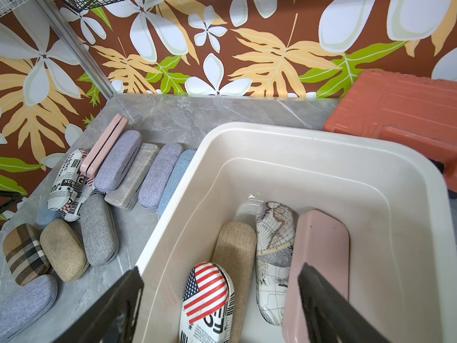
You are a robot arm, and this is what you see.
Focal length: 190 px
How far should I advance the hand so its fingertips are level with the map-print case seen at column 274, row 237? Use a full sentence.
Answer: Ignoring sideways offset, the map-print case seen at column 274, row 237 is ahead of the fingertips along the gripper's pointing direction by 15.8 cm.
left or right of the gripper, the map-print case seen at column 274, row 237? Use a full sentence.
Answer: Relative to the gripper, the map-print case seen at column 274, row 237 is on the right.
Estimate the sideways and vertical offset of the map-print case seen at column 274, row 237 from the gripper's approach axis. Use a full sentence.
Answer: Aligning the claw with the map-print case seen at column 274, row 237 in the tool frame takes 9.0 cm right and 12.8 cm down.
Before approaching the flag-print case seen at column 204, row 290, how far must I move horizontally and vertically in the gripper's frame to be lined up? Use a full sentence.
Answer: To line the gripper up with the flag-print case seen at column 204, row 290 in its own frame, it should move 1.2 cm left and 12.7 cm down.
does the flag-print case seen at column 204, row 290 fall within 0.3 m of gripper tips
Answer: yes
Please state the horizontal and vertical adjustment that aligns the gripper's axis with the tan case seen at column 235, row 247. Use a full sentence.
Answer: The in-plane displacement from the gripper axis to the tan case seen at column 235, row 247 amounts to 3.0 cm right and 13.6 cm down.
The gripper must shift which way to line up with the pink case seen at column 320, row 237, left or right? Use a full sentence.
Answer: Relative to the gripper, the pink case seen at column 320, row 237 is on the right.
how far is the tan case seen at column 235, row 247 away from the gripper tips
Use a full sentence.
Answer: Right now, the tan case seen at column 235, row 247 is 20.4 cm from the gripper tips.
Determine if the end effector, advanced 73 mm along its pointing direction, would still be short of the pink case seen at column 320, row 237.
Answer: yes
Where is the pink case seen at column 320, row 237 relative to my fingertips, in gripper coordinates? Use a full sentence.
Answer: In the end effector's own frame, reaching the pink case seen at column 320, row 237 takes a move of 14.7 cm right, 11.0 cm down and 14.0 cm forward.
